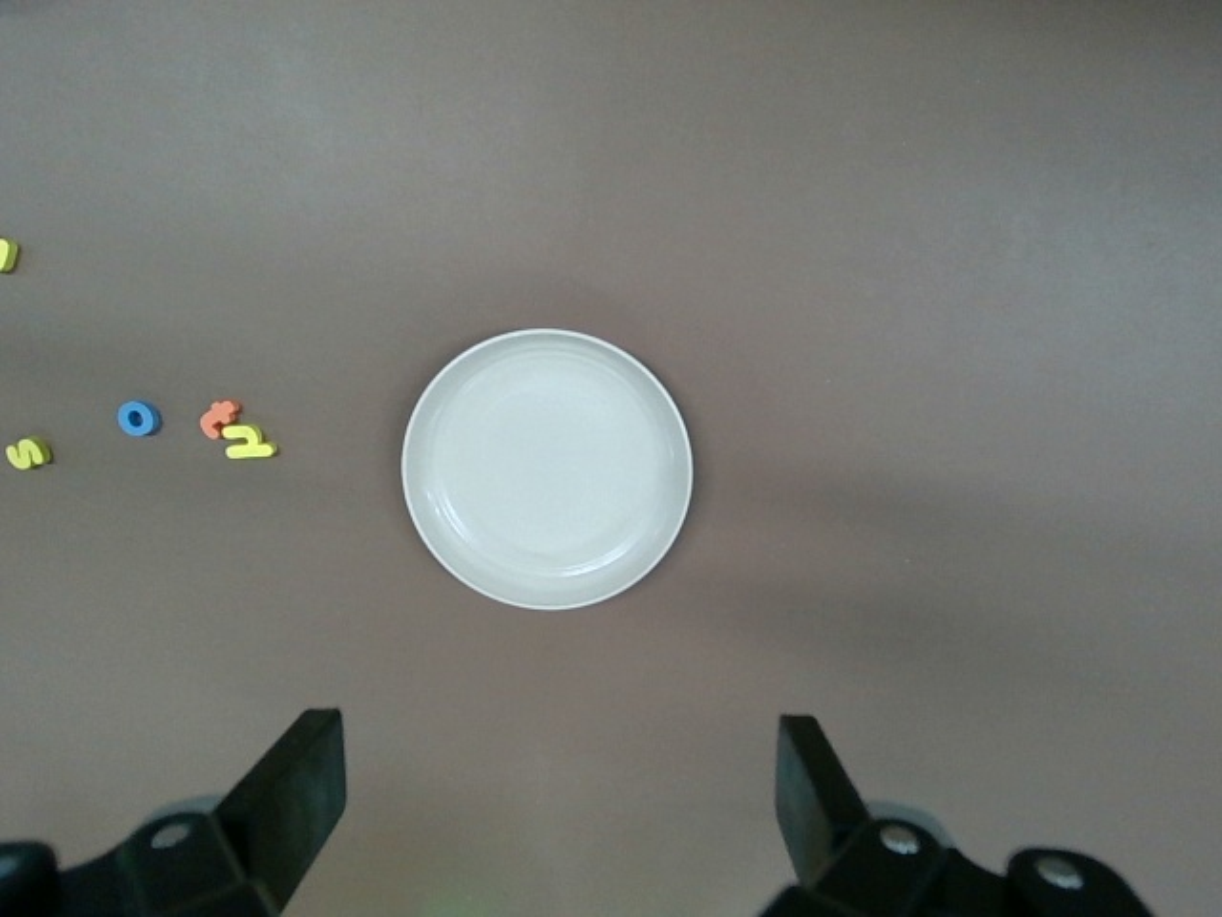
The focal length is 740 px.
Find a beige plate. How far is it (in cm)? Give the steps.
Location: (548, 469)
Opposite edges: (401, 469), (694, 469)
Apparent size = 694 - 401 = 293 px
True size ≈ 20.0 cm
Distance = focal length × true size / apparent size = 740 × 20.0 / 293 = 50.5 cm
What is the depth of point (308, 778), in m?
0.132
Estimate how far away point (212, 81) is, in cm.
47.4
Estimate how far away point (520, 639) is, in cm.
56.3
